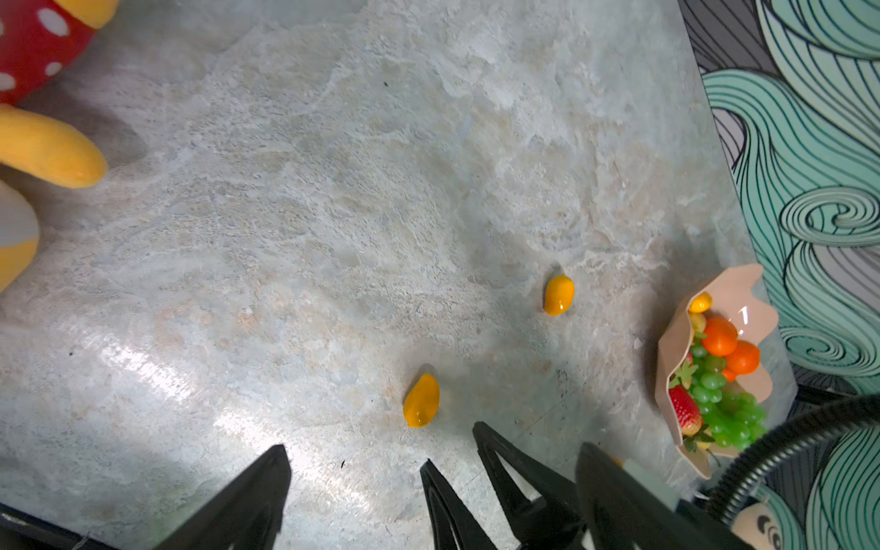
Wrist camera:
If the plush doll at (78, 165) were dragged vertically to the bottom of the photo, would the bottom-left quarter contain it? Answer: Yes
If a scanner bar swept this photo starting at its right side, which would it pass over sooner, the small yellow-orange oval fruit at (560, 287) or the plush doll at (78, 165)? Answer: The small yellow-orange oval fruit
When handing tools across in bottom-to-top image order, which of the small yellow-orange oval fruit at (560, 287) or the plush doll at (78, 165) passes over last? Answer: The plush doll
Relative to the small yellow-orange oval fruit at (560, 287), does the plush doll at (78, 165) belong to the foreground or the background of the shot? Answer: The foreground
